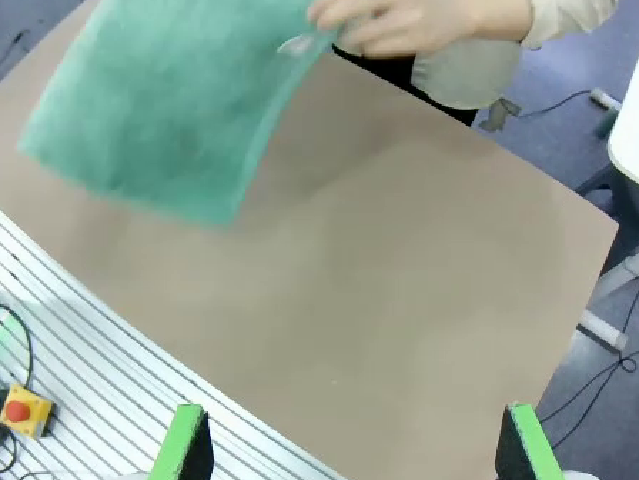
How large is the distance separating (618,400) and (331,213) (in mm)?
1372

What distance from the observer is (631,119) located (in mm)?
905

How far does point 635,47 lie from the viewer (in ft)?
7.120

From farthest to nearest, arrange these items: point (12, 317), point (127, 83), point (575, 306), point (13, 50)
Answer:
1. point (13, 50)
2. point (12, 317)
3. point (575, 306)
4. point (127, 83)

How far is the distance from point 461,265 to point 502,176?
185mm

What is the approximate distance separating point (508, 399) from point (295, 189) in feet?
1.514

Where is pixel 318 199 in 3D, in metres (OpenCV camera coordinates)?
(-0.001, -0.065, 0.819)

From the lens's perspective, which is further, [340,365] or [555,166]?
[555,166]

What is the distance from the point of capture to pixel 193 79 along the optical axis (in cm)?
56.5

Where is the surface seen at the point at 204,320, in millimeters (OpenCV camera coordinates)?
(-170, 117, 745)

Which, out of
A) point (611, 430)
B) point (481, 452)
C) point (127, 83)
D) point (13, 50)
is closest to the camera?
point (127, 83)

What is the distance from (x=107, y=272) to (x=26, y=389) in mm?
313

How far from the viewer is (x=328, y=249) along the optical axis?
787mm

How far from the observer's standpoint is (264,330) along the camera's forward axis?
0.740 metres

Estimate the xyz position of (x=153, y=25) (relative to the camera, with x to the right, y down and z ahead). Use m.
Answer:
(-0.191, -0.249, 0.540)

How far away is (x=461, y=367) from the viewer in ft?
2.350

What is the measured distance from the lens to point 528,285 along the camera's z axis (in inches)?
30.11

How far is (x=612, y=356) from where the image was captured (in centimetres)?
158.3

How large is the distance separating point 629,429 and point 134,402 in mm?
1588

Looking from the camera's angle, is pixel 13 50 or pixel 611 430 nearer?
pixel 611 430

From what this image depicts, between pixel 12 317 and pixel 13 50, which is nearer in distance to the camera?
pixel 12 317

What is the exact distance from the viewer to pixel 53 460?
2.592 ft

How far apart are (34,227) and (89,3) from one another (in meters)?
0.563
